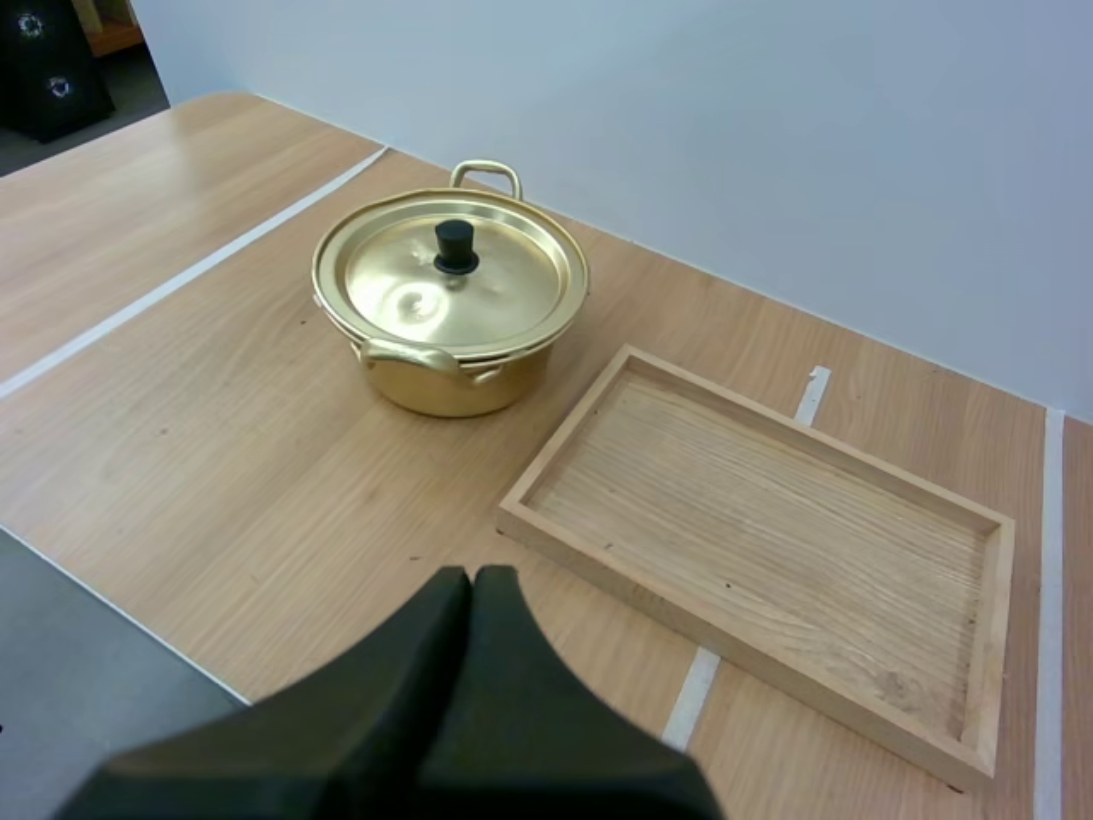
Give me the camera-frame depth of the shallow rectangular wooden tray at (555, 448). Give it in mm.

Close to 388 millimeters.

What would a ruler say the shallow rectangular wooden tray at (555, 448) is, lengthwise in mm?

Somewhere around 259 millimeters.

